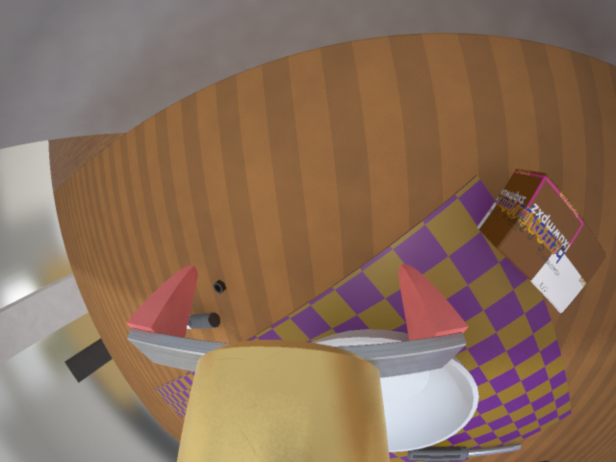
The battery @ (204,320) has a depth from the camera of 194 mm.
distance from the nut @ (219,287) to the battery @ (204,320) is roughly 38 mm
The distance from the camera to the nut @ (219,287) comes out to 191 mm.
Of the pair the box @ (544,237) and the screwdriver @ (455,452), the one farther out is the screwdriver.
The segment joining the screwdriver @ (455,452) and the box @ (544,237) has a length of 235 mm.
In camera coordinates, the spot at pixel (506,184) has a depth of 94 mm.
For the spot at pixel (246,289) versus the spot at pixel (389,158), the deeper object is the spot at pixel (246,289).
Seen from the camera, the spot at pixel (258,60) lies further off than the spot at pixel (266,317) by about 201 mm.
